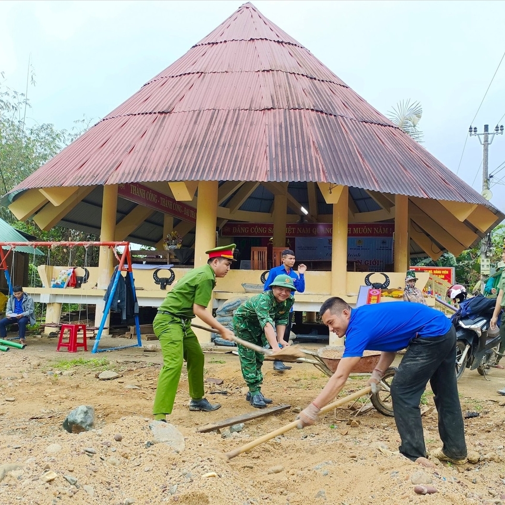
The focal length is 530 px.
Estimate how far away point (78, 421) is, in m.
4.66
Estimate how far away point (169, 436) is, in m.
4.07
